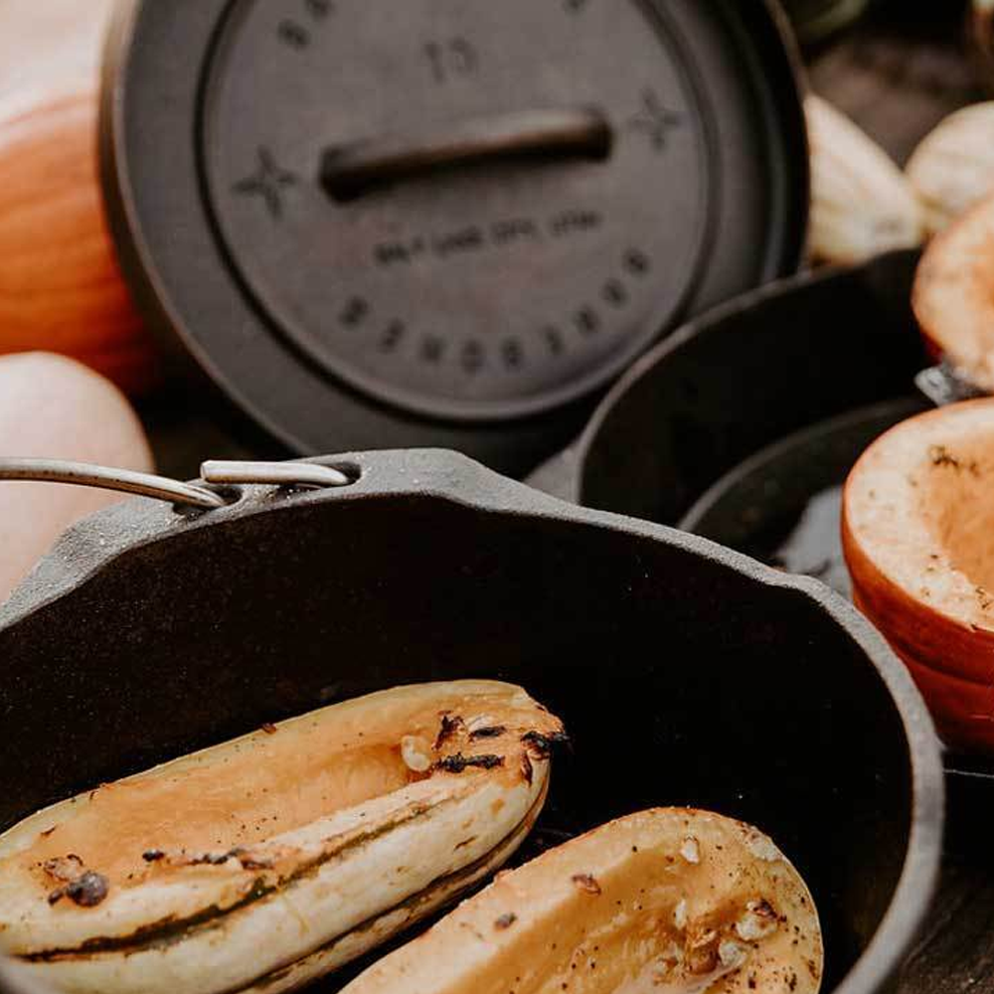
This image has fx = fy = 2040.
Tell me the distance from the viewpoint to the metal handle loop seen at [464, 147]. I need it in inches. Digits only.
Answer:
29.9
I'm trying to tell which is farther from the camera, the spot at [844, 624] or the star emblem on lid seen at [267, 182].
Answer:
star emblem on lid seen at [267, 182]
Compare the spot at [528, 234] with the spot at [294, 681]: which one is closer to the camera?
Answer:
spot at [294, 681]
